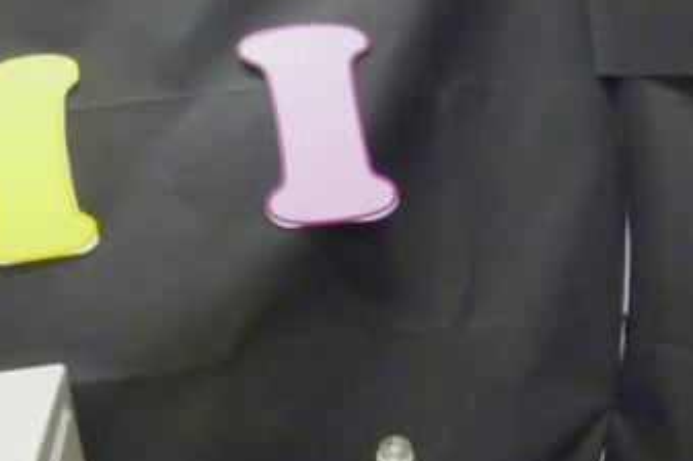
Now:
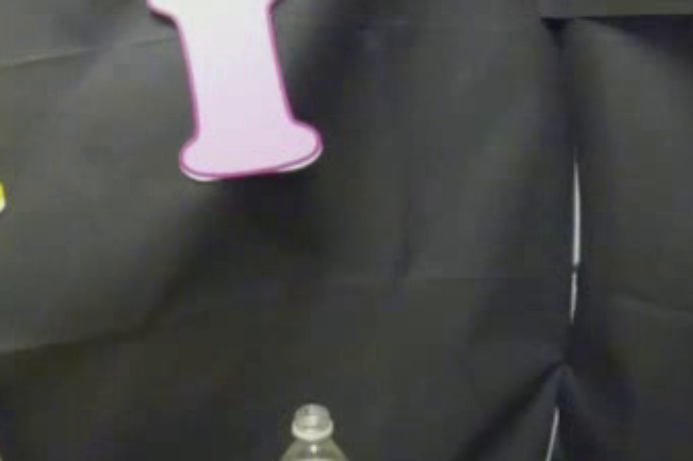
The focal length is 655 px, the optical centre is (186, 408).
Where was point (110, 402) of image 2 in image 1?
[188, 431]
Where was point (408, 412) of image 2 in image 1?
[466, 451]
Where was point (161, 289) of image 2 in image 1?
[243, 326]
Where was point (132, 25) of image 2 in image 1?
[223, 74]
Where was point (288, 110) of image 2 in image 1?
[368, 163]
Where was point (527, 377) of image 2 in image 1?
[577, 422]
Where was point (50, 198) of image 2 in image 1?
[142, 236]
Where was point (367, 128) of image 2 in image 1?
[437, 180]
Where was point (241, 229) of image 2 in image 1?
[321, 274]
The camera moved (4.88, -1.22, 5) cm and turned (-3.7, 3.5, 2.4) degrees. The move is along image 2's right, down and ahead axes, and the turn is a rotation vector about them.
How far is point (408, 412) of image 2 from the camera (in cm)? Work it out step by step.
Match in image 1: (466, 451)
Lens distortion: too large to triangulate
Estimated depth: about 89.7 cm
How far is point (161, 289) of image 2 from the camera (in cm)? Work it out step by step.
Match in image 1: (243, 326)
Lens distortion: too large to triangulate
Estimated depth: about 80.8 cm
